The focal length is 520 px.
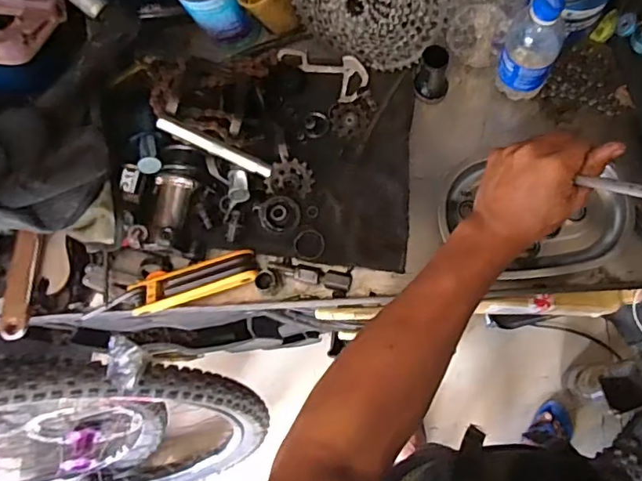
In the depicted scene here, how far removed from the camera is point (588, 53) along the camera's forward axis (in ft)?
1.990

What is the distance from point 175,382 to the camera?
95.9 centimetres

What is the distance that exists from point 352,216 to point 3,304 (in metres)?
0.385

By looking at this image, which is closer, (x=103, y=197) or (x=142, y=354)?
(x=103, y=197)

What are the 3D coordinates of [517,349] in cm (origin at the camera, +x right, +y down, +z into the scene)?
(52.7, 29.0, 131.8)

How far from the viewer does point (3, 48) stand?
42.6 centimetres

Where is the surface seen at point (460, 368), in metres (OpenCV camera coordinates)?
(0.373, 0.333, 1.331)

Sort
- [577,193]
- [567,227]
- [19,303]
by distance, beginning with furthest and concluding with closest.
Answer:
1. [19,303]
2. [567,227]
3. [577,193]

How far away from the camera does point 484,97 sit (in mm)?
637

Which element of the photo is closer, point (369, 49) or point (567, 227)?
point (567, 227)

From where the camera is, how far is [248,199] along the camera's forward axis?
2.073 feet

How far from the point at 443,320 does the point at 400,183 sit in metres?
0.253

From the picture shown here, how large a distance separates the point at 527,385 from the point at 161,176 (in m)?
1.093

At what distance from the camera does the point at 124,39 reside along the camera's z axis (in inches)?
26.83

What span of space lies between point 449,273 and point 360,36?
1.107 feet

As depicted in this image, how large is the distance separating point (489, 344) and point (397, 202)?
846mm

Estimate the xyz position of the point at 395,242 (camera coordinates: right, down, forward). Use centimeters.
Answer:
(9.2, 0.2, 60.8)

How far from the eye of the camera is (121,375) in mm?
909

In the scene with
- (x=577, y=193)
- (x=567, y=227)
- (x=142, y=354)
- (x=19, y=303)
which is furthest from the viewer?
(x=142, y=354)

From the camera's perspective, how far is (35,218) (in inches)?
23.27

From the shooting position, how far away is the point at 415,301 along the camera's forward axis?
1.367 feet

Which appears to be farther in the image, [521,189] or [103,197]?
[103,197]

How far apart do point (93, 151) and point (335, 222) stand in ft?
0.870
